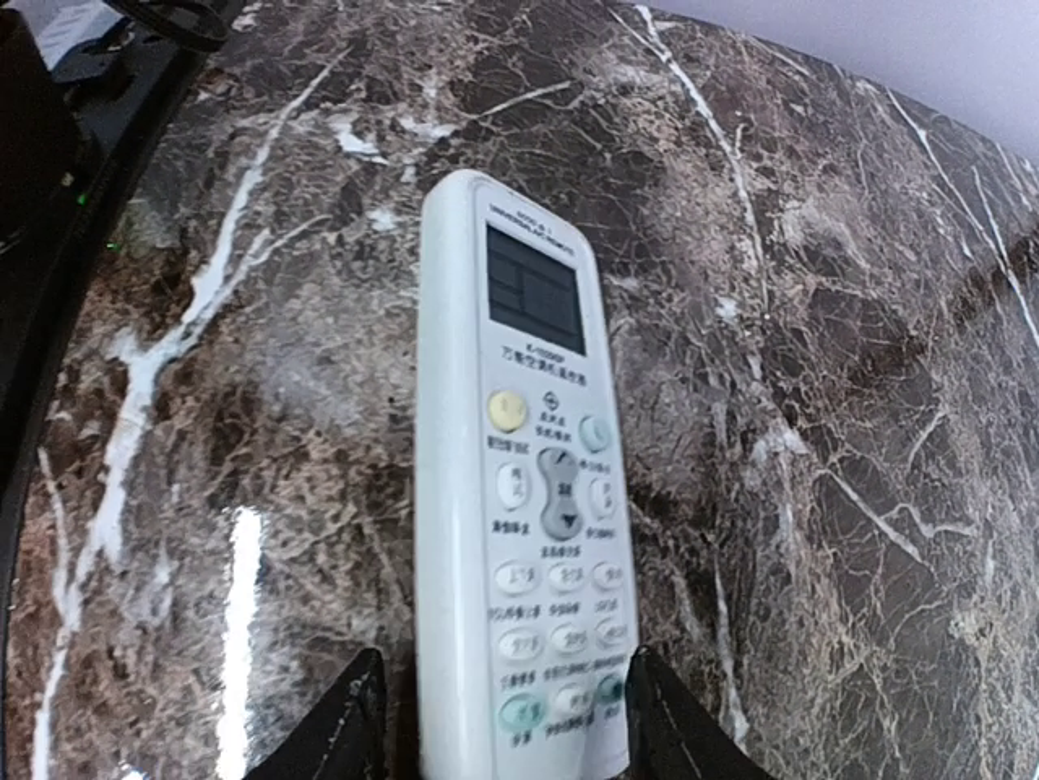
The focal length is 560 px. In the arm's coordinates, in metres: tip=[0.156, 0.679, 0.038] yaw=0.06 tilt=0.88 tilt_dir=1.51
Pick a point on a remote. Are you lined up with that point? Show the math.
Remote: at (525, 569)
Going straight down, the gripper lands at: (506, 673)
Error right in the image: about 0.001 m
Error up in the image: about 0.018 m
Image right, in the arm's axes = (cos(yaw), sin(yaw)) = (cos(0.06), sin(0.06)) = (0.998, 0.060)
Image up, in the arm's axes = (-sin(yaw), cos(yaw)) = (-0.060, 0.998)
Move = error right * image right + error up * image up = 0.001 * (0.998, 0.060) + 0.018 * (-0.060, 0.998) = (0.000, 0.018) m
Target = tip + move = (0.156, 0.679) + (0.000, 0.018) = (0.156, 0.697) m
Distance to move = sqrt(0.000^2 + 0.018^2) = 0.018 m
Lined up (within 0.02 m)? 0.018 < 0.02, so yes
